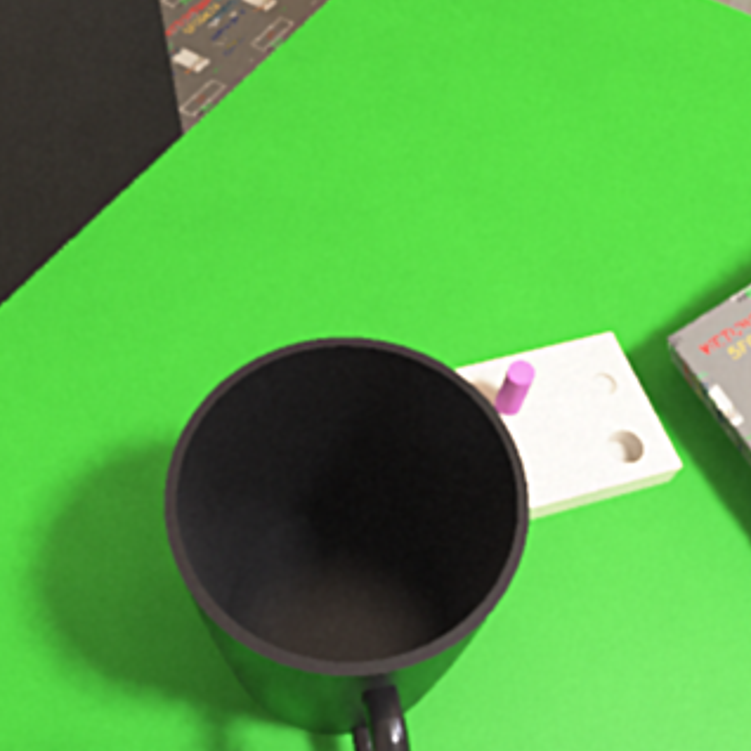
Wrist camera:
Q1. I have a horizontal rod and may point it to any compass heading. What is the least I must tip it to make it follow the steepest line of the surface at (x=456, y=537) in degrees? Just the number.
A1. 88

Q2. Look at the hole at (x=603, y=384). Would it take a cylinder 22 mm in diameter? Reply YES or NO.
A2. NO

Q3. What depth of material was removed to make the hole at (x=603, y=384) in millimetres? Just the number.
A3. 3

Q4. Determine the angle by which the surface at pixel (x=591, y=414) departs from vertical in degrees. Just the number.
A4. 90

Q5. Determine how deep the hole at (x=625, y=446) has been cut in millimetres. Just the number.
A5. 12

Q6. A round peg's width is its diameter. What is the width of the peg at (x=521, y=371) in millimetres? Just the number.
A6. 12

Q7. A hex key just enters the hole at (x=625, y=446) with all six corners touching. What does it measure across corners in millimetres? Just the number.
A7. 16

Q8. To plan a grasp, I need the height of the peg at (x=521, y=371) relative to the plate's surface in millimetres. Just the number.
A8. 26

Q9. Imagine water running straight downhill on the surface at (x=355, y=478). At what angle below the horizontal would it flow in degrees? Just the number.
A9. 88

